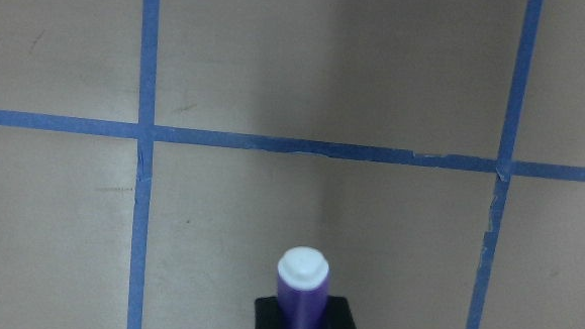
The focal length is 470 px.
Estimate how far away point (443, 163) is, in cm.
31.2
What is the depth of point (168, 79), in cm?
29.4
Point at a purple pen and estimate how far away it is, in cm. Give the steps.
Pixel: (303, 267)
Endpoints: (284, 322), (323, 322)
Size in pixels = 323 - 284 = 39 px
Real size ~ 1.2 cm
Depth = focal length * real size / size in pixels = 470 * 1.2 / 39 = 14.5 cm
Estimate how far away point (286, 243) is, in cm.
32.2
